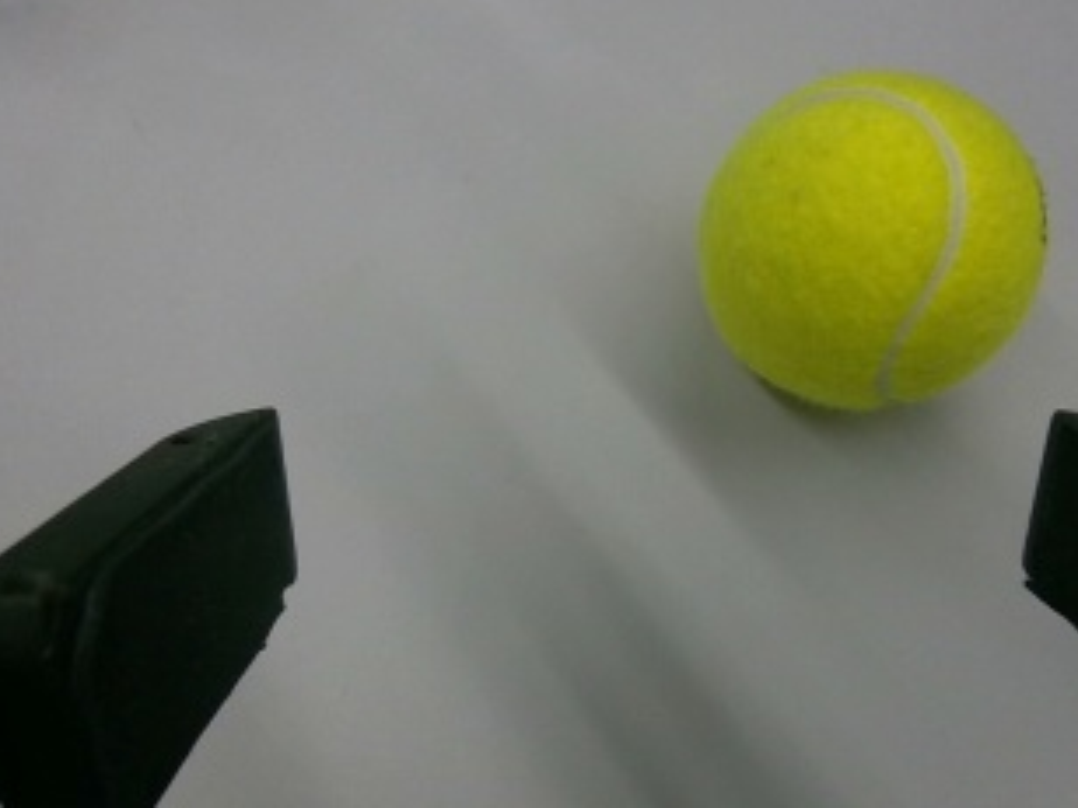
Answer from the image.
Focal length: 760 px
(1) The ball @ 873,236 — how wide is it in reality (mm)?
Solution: 61
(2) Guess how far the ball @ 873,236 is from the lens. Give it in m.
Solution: 0.125
